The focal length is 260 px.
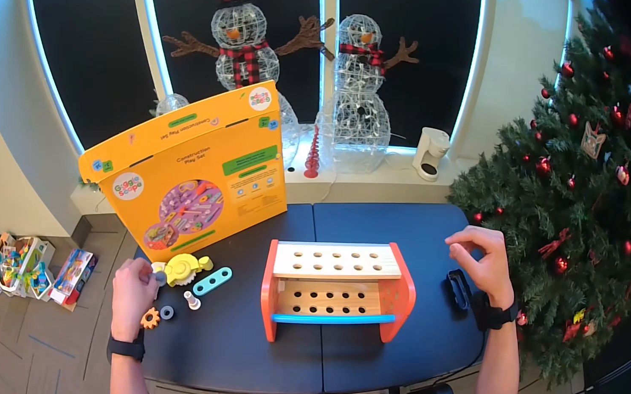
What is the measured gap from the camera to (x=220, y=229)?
608 mm

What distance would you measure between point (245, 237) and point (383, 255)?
354 mm

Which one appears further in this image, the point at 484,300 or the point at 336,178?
the point at 336,178

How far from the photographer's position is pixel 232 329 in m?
0.474

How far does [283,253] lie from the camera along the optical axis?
46.0 cm

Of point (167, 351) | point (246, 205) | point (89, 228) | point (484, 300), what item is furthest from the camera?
point (89, 228)

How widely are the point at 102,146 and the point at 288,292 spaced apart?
18.42 inches

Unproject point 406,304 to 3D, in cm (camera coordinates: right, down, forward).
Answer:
(15.4, 17.0, 38.1)

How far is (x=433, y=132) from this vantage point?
1259 mm

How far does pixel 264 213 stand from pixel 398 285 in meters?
0.384

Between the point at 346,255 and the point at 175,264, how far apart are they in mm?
388

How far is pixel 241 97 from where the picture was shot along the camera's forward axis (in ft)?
1.476

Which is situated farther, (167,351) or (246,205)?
(246,205)

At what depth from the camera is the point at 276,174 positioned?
612 millimetres

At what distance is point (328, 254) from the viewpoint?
0.464 meters

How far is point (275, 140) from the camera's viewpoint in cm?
55.1

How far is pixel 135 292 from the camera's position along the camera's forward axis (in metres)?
0.317

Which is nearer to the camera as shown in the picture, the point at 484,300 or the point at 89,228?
the point at 484,300

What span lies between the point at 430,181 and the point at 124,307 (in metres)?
1.447

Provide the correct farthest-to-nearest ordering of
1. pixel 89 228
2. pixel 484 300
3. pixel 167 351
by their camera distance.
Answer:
1. pixel 89 228
2. pixel 167 351
3. pixel 484 300

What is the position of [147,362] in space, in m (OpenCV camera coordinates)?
(-0.352, 0.352, 0.388)

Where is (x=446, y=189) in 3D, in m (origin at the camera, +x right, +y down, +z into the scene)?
(0.742, -0.056, 1.347)

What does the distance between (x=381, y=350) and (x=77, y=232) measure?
1.863 m
